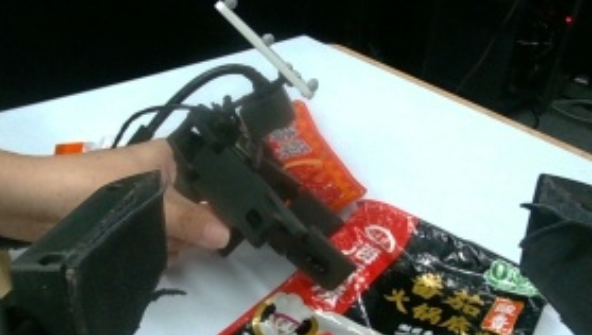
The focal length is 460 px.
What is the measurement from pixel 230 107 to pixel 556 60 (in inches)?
63.91

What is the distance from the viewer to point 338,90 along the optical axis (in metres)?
0.601

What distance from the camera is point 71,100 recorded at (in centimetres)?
56.6

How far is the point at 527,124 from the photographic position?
1763mm

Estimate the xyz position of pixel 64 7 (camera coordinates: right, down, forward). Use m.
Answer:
(-0.557, -0.386, 1.117)

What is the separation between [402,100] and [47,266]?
0.549 meters

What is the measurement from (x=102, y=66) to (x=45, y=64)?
13.9 centimetres

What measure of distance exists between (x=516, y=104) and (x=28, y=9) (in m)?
1.591

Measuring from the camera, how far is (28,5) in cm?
106.8

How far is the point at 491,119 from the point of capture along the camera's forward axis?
536 millimetres

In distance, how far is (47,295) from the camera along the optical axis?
6.2 cm

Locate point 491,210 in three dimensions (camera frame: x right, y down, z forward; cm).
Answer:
(17.1, 3.8, 40.1)

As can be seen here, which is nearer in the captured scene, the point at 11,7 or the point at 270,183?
the point at 270,183

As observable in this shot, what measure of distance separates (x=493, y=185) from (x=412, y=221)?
0.131 m

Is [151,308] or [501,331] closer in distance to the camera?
[501,331]

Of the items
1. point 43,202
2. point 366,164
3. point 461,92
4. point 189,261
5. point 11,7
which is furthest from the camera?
point 461,92

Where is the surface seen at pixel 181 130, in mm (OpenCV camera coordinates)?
(-66, -21, 267)

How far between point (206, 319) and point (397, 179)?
0.224m

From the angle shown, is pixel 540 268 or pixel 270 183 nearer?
pixel 540 268

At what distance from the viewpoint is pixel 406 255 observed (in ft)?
1.092

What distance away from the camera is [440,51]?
1621 mm

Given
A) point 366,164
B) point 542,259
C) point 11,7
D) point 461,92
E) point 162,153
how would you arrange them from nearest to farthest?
point 542,259 → point 162,153 → point 366,164 → point 11,7 → point 461,92

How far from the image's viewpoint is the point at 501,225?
384 mm
